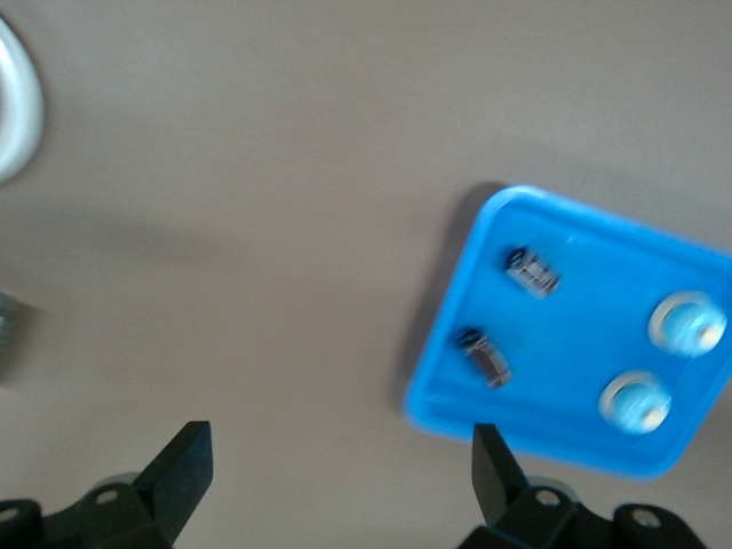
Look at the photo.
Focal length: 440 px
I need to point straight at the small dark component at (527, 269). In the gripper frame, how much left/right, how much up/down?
15.8 cm to the right; 4.9 cm up.
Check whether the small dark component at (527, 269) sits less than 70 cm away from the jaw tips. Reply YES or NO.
YES.
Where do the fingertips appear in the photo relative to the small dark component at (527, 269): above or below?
Below.
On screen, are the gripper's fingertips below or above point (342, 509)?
Above.
